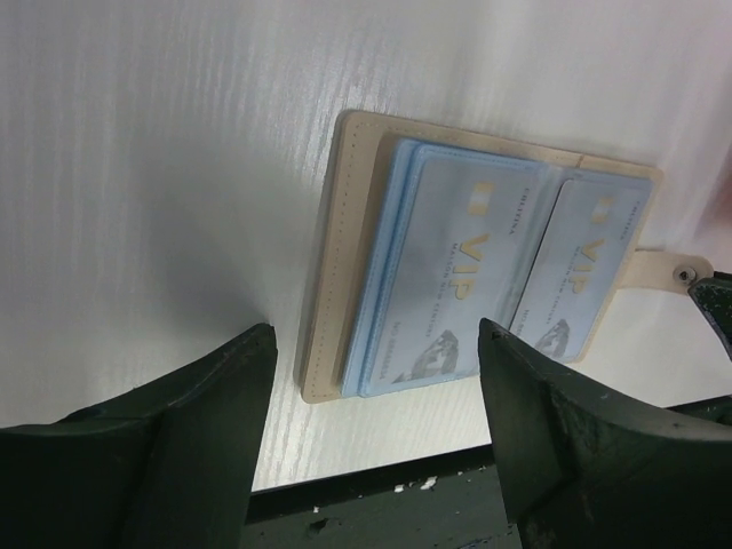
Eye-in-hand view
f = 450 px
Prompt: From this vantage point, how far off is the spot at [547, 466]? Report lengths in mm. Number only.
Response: 87

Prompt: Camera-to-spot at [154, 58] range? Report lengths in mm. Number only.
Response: 104

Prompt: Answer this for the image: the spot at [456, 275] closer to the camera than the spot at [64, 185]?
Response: Nope

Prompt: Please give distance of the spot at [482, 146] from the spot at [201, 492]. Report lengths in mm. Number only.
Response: 133

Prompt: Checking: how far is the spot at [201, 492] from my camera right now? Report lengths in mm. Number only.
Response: 87

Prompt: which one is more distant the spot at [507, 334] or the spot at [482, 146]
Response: spot at [482, 146]

